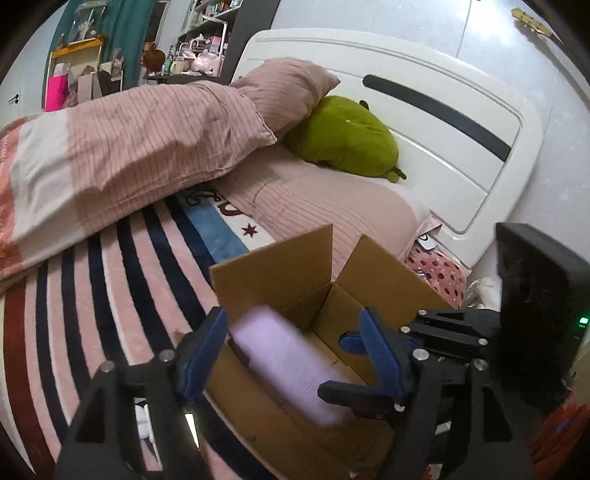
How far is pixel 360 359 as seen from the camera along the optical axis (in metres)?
0.261

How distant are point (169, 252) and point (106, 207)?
0.155 metres

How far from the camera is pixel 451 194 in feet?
1.709

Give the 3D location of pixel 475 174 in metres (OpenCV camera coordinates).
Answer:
(0.504, -0.211, 0.454)

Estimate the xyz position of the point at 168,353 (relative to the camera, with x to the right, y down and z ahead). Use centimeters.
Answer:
(-5.1, 4.2, 7.5)

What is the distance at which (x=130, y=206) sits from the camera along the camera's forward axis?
338 millimetres

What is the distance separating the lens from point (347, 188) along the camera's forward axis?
49.9 cm

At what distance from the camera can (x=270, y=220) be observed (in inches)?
17.70

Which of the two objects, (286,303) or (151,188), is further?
(151,188)

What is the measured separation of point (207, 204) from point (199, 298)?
25.5 cm

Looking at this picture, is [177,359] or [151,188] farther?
[151,188]

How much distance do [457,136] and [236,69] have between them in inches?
48.90

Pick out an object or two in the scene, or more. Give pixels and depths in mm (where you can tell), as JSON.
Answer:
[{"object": "open cardboard box", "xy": [280, 273], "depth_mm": 197}, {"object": "striped blanket", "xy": [74, 303]}, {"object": "white headboard", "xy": [443, 122], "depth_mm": 475}, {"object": "green plush toy", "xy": [343, 137], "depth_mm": 524}]

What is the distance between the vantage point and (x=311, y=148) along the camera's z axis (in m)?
0.573

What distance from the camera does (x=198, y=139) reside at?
1.250ft

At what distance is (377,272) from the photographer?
0.709 ft

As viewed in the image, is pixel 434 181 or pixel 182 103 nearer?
pixel 182 103

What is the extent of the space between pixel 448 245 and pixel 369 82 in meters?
0.595
